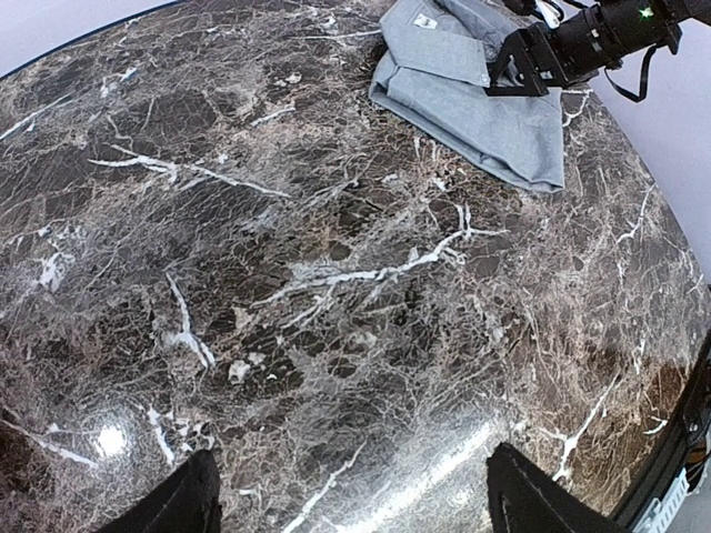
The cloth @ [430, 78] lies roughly 35 cm from the fingertips.
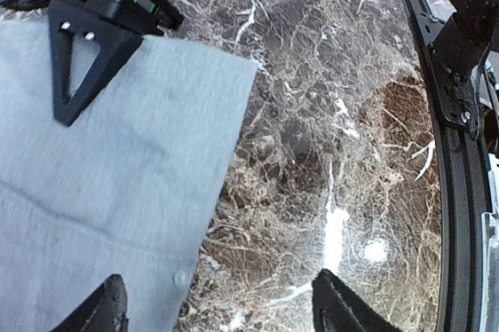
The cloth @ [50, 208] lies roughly 15 cm from the fingertips.
